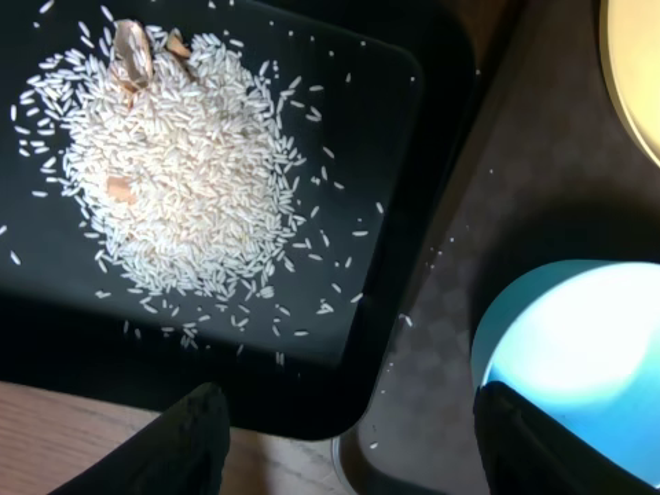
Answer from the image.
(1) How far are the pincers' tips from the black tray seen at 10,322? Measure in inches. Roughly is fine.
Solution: 8 in
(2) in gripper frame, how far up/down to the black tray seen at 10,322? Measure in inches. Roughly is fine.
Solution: down 2 in
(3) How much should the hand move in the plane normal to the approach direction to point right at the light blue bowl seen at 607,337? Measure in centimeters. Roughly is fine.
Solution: right 14 cm, down 8 cm
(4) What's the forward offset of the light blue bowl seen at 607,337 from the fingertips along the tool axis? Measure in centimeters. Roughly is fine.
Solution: 12 cm
